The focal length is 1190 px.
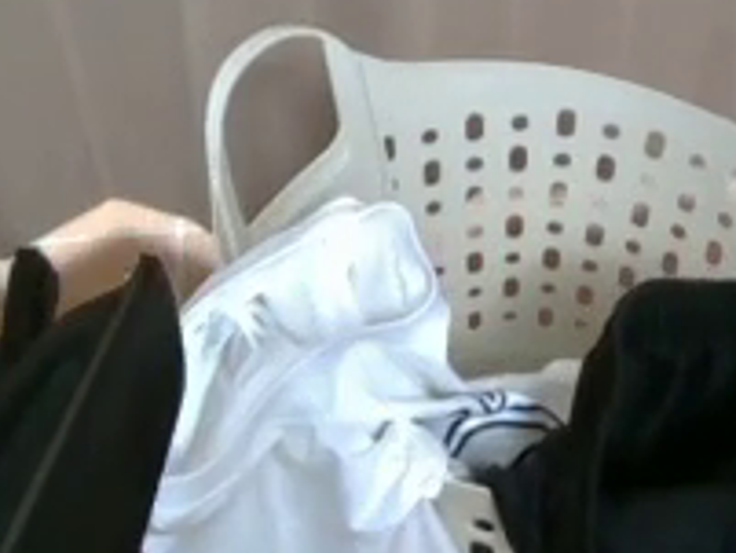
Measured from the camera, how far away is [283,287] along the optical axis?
0.686m

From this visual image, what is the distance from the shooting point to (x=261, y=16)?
1.047 metres

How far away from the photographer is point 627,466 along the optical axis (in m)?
0.613

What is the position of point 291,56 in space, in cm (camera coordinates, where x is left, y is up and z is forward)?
(6.1, 18.9, 107.9)

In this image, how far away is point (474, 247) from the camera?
96.7 cm

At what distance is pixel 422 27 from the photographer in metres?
1.039

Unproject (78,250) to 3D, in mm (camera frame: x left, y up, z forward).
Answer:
(275, 22, 1217)

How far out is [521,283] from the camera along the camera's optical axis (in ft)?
3.277

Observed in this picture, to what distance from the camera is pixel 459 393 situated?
0.681 metres

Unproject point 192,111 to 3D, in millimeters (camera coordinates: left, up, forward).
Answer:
(148, 142, 1093)

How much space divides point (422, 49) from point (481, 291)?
221 millimetres

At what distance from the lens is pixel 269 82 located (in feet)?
3.597

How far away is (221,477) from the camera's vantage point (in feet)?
2.035
